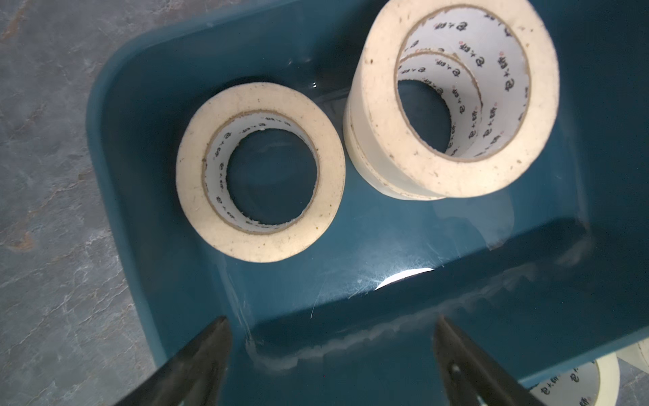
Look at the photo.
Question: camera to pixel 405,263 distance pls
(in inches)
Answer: 7.9

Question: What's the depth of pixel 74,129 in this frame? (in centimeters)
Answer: 19.0

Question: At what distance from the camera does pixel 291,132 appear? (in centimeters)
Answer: 19.3

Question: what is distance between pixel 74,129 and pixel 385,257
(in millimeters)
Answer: 284

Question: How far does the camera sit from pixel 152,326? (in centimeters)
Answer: 12.6

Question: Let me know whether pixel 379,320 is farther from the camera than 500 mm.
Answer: no

